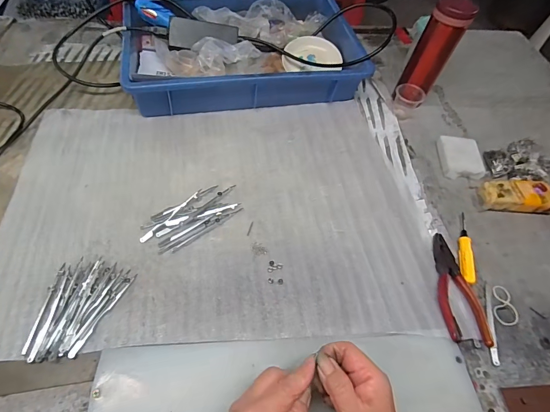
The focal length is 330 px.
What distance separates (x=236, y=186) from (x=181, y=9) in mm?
402

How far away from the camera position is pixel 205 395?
349 mm

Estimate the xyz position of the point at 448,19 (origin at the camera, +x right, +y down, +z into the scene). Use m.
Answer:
(0.267, -0.290, 0.529)

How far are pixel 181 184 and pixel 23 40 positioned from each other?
1.601 feet

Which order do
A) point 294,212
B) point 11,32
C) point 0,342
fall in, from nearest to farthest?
point 0,342 → point 294,212 → point 11,32

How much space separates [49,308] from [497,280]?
0.561 m

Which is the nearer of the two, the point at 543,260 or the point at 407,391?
the point at 407,391

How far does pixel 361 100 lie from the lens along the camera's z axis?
2.154 feet

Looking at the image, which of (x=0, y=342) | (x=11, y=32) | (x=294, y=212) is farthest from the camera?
(x=11, y=32)

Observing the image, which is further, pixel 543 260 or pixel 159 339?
pixel 543 260

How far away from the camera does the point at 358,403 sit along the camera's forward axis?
0.288 meters

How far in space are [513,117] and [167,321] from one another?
730mm

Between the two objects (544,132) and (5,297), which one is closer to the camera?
(5,297)

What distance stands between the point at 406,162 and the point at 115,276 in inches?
18.97

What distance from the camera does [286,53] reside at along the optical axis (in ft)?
2.129

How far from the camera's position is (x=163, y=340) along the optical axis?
0.377m

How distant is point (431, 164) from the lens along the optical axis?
58.6 cm

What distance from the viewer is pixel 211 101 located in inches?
22.18

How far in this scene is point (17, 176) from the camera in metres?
0.471

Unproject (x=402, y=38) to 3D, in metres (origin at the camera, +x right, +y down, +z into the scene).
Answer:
(0.292, -0.387, 0.781)

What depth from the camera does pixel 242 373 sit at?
1.192ft

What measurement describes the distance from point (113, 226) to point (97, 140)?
17.0 centimetres

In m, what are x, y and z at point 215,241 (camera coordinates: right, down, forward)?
(-0.083, 0.048, 0.456)
